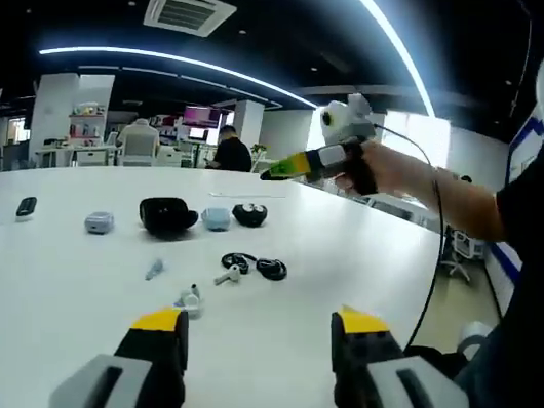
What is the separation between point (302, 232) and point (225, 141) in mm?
2255

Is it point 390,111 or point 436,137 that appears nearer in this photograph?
point 436,137

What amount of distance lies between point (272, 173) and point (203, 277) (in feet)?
0.489

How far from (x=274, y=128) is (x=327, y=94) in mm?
2172

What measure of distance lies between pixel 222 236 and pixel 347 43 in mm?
3366

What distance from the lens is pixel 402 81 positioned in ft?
9.819

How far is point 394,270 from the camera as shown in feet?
1.107

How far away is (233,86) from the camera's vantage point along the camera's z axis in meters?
5.134

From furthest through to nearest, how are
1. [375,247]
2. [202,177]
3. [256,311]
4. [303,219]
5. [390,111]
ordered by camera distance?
[390,111]
[202,177]
[303,219]
[375,247]
[256,311]

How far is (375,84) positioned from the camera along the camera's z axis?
3549 mm

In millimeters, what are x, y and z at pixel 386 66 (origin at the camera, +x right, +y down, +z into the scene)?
(1932, -2286, 2685)

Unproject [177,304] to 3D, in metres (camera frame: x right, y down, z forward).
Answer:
(-0.084, 0.091, 0.166)

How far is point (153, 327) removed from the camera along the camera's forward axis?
75 millimetres

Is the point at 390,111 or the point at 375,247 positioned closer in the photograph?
the point at 375,247

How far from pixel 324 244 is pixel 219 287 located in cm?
24.5

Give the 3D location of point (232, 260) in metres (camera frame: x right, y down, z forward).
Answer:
(-0.051, 0.075, 0.274)

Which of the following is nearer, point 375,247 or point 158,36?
point 375,247

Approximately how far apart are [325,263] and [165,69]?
5265mm

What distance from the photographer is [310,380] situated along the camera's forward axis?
0.122m

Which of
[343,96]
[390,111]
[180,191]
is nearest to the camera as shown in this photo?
[180,191]

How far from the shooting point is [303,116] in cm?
586.0

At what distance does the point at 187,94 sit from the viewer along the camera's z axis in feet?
17.563

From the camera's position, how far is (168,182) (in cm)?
69.1
